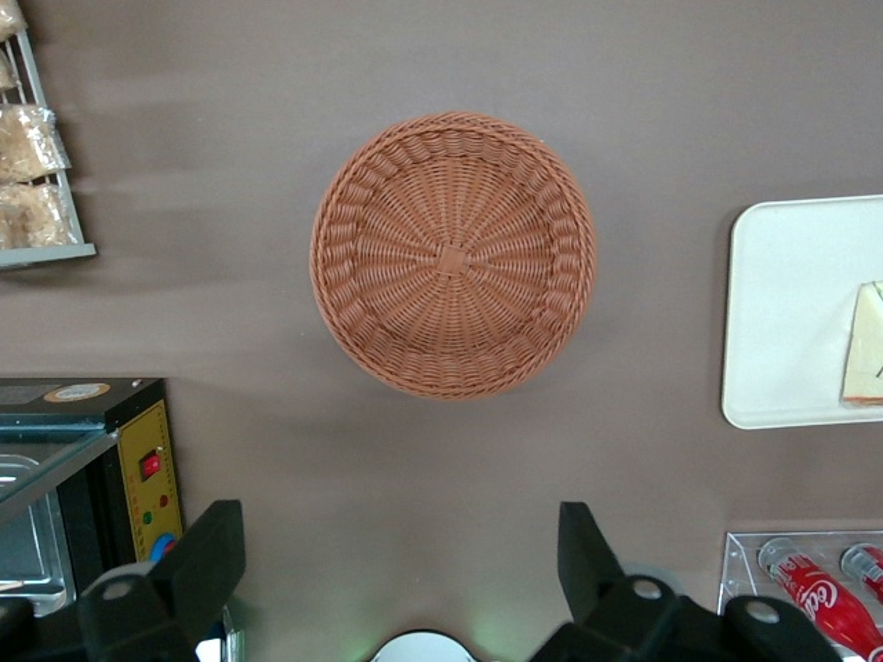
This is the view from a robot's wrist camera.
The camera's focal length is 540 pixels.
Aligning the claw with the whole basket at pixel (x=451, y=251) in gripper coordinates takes 0.9 in to the right and 3.0 in up.
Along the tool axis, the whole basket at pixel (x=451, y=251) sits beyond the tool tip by 17.3 in.
